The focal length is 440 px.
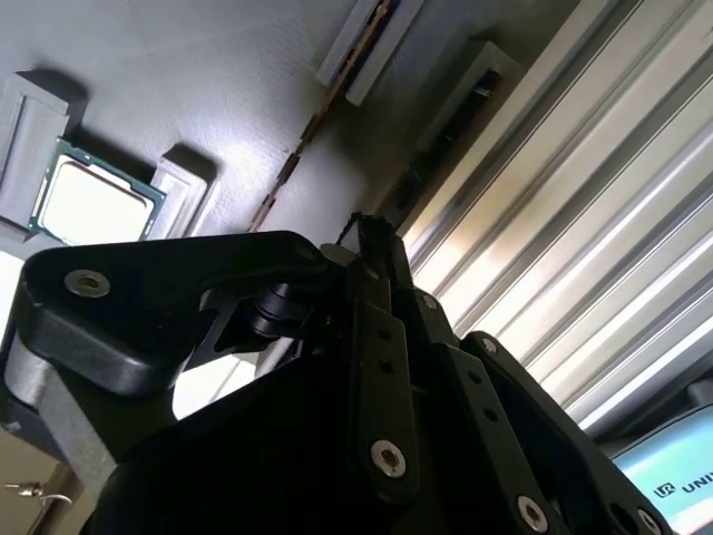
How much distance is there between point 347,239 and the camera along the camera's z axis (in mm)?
158

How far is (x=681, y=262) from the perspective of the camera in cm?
19.1

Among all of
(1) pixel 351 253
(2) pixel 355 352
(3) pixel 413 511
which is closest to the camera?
(3) pixel 413 511

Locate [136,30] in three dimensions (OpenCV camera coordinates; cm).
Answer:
(-6.8, -7.4, 13.6)

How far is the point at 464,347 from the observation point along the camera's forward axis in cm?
11.2

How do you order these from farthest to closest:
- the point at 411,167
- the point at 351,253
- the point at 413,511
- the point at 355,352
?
the point at 411,167 → the point at 351,253 → the point at 355,352 → the point at 413,511

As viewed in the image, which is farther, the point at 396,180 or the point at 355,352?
the point at 396,180

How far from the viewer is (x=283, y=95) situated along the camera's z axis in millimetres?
147

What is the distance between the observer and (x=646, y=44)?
0.492 ft

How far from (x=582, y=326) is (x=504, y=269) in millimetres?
52

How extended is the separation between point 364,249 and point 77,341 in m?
0.083

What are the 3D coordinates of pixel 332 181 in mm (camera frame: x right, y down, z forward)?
(-8, -31, 162)

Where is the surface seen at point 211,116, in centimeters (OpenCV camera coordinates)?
(-4.9, -5.1, 14.9)

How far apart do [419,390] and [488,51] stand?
10.0 cm

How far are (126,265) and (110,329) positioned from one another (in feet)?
0.053

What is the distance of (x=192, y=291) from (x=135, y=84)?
9.8cm

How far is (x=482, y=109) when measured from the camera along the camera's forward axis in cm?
15.3

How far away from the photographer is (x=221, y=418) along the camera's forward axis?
69 mm

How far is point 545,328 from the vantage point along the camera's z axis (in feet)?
0.674

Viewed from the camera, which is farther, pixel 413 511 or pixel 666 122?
pixel 666 122

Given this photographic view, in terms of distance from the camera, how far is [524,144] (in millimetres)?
164

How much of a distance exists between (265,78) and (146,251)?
85 millimetres

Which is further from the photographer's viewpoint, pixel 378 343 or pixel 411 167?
pixel 411 167
